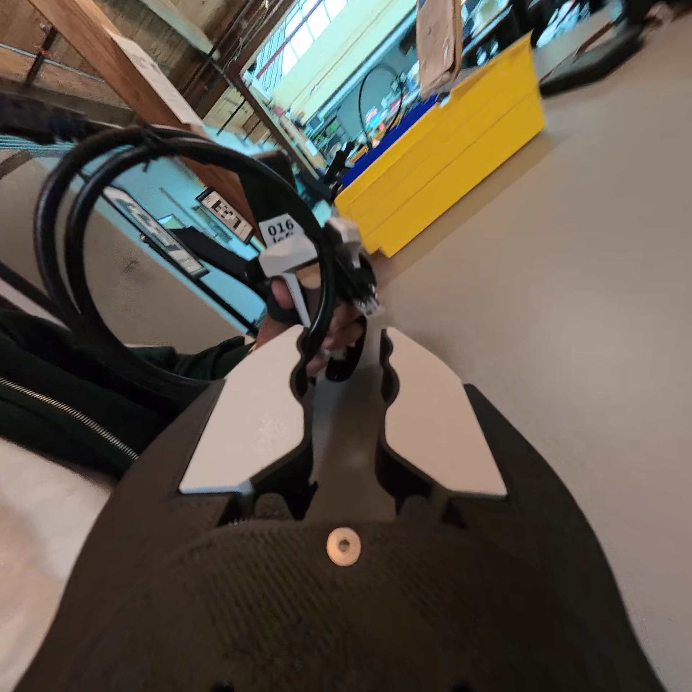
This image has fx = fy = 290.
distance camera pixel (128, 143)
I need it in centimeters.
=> Roughly 11.7 centimeters
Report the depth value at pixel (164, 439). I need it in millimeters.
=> Roughly 74 millimeters
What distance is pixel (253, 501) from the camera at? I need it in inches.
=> Roughly 2.5 inches
